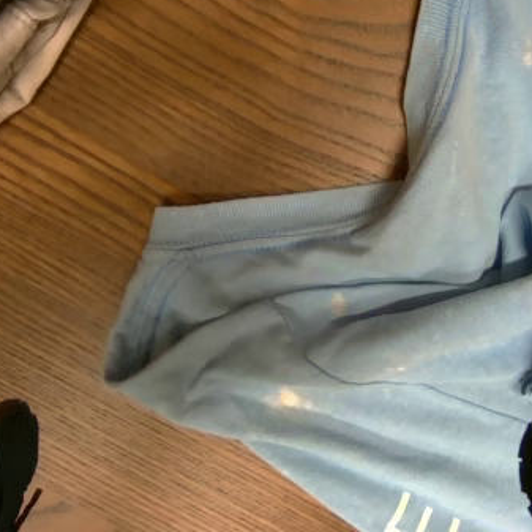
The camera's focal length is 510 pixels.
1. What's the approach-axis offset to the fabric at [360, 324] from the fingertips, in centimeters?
11.3 centimeters
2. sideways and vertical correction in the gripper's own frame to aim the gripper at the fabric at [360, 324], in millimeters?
34 millimeters to the right, 54 millimeters down
